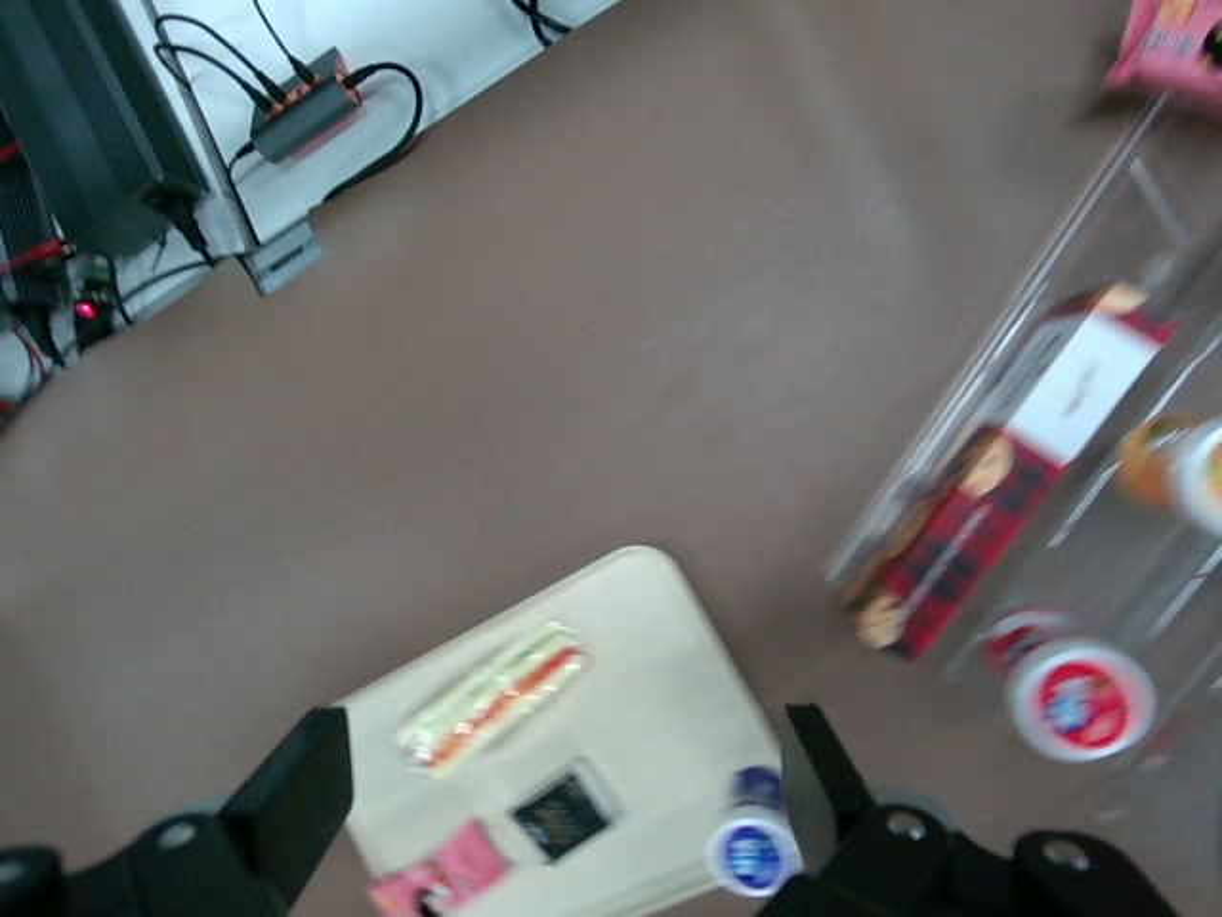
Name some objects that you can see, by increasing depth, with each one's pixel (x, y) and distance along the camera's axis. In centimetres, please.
red white round container: [1072, 696], 35.8 cm
red cookie box: [1070, 373], 40.0 cm
white bottle blue lid: [755, 851], 48.3 cm
white plastic tray: [663, 711], 58.1 cm
black power adapter: [310, 113], 60.5 cm
pink snack packet: [466, 866], 62.8 cm

